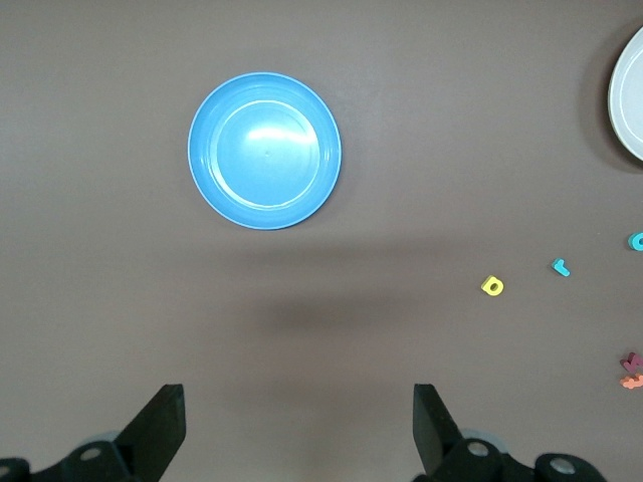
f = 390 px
With respect to the fingers, the blue plate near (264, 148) is located on the left.
Projected onto the approach axis, the distance from the fingertips to the blue plate comes to 37 centimetres.
To face the blue plate head-on, the arm should shift in its camera frame up.
